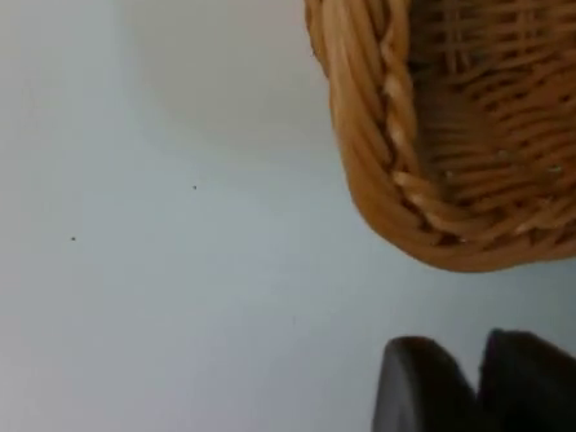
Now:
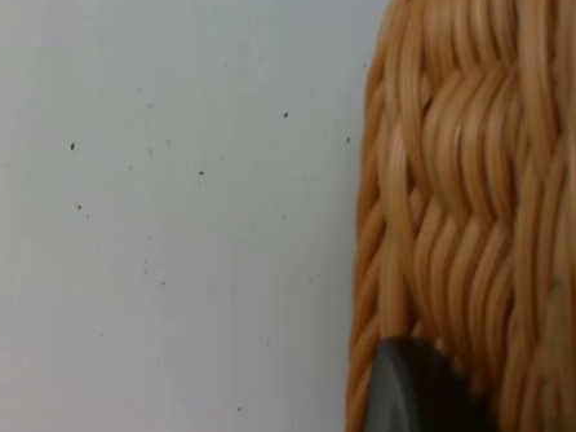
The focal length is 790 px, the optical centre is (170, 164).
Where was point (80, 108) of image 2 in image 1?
out of view
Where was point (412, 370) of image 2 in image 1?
on the gripper
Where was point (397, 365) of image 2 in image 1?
on the gripper
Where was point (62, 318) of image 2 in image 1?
out of view
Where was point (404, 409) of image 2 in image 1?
on the gripper
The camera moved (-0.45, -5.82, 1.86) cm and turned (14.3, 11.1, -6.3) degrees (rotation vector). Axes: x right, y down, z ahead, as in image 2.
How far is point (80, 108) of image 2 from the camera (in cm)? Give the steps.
Match in image 1: out of view, so can't triangulate
Depth ≈ 19.8 cm
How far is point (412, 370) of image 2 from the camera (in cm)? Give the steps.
Match in image 1: it moves with the camera, so can't triangulate
Depth ≈ 10.4 cm
